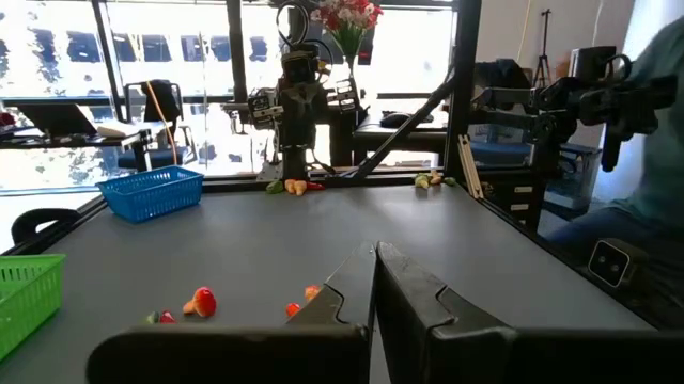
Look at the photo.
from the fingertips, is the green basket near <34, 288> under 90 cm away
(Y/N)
Y
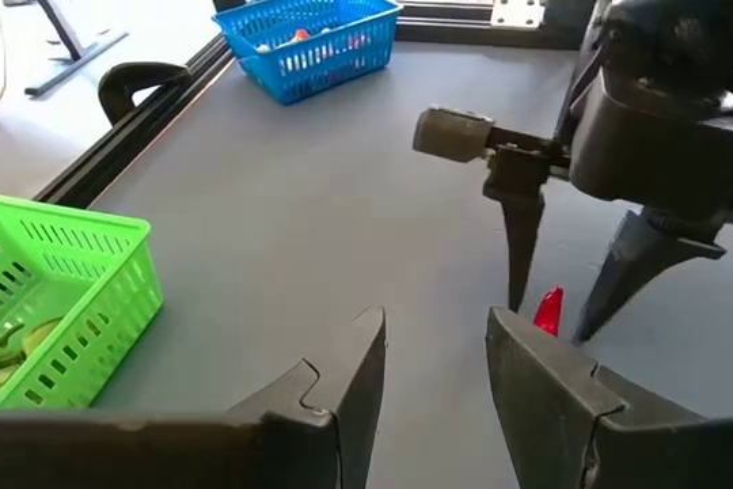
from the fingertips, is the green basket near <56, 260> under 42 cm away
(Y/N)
Y
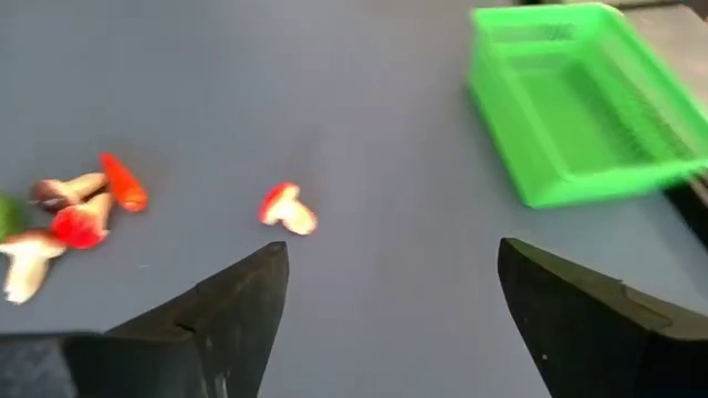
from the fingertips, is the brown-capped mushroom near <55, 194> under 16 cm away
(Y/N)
N
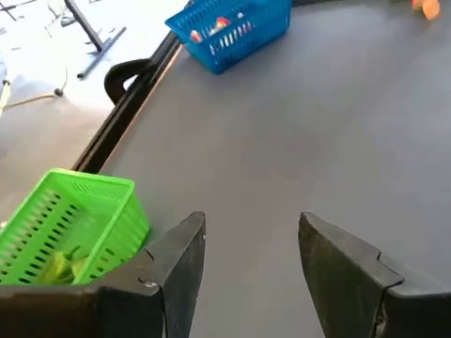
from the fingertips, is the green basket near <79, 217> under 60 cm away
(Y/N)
Y
